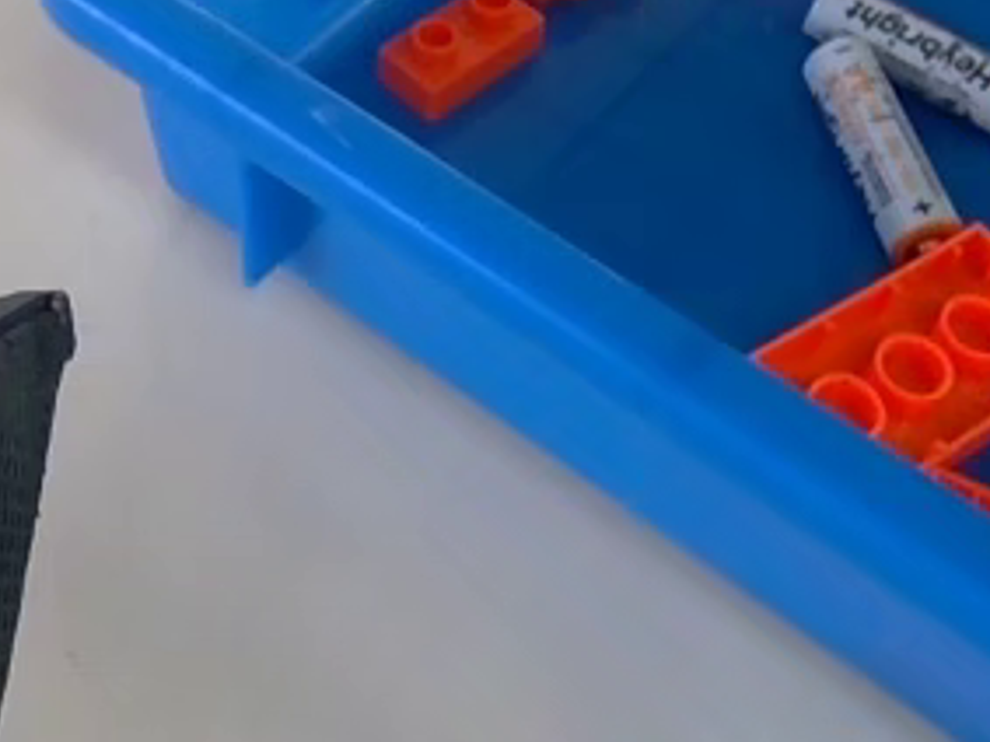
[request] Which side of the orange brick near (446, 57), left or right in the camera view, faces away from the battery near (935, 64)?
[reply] Left
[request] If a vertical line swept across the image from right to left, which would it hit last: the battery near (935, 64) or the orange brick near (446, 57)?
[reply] The orange brick
